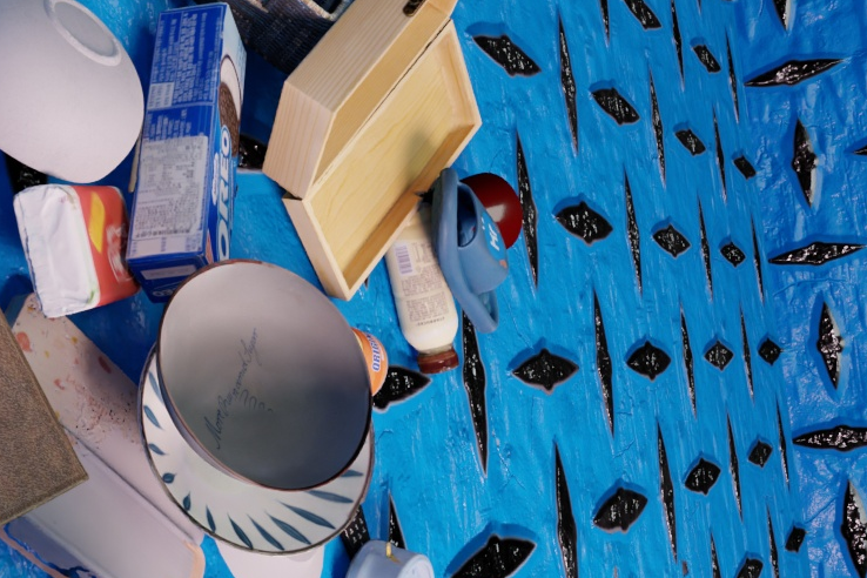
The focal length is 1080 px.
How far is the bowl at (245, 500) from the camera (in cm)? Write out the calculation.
Edge pixels: (138, 415), (363, 498)
Real span ≈ 16.2 cm
Span in pixels = sqrt((363 - 138)^2 + (498 - 415)^2) = 240 px
Distance = focal length * real span / span in pixels = 1080 * 16.2 / 240 = 72.9 cm
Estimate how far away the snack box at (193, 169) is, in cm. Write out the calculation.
Edge pixels: (195, 6), (170, 297)
Real span ≈ 20.5 cm
Span in pixels = sqrt((195 - 170)^2 + (297 - 6)^2) = 292 px
Distance = focal length * real span / span in pixels = 1080 * 20.5 / 292 = 75.8 cm
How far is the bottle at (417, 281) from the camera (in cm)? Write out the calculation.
Edge pixels: (405, 222), (454, 368)
Real span ≈ 14.9 cm
Span in pixels = sqrt((454 - 405)^2 + (368 - 222)^2) = 154 px
Distance = focal length * real span / span in pixels = 1080 * 14.9 / 154 = 104.5 cm
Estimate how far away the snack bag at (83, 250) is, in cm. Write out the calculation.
Edge pixels: (57, 183), (85, 311)
Real span ≈ 8.2 cm
Span in pixels = sqrt((85 - 57)^2 + (311 - 183)^2) = 131 px
Distance = focal length * real span / span in pixels = 1080 * 8.2 / 131 = 67.6 cm
